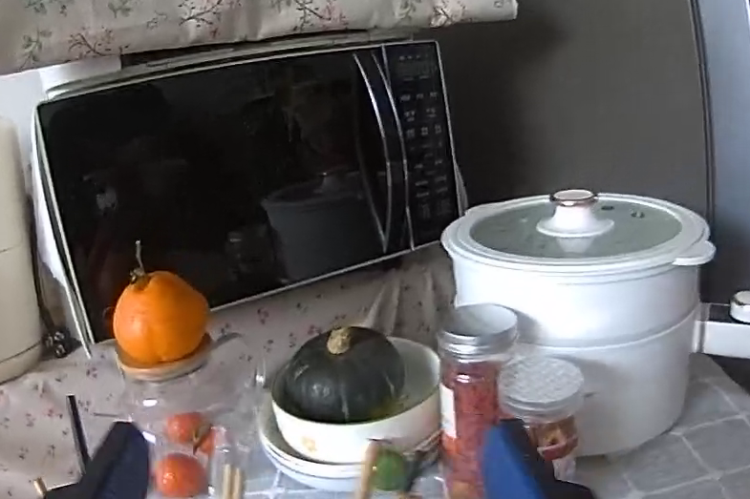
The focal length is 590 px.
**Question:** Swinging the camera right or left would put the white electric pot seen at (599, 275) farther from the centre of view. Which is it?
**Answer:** Left.

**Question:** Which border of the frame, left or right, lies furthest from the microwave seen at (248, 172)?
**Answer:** Right.

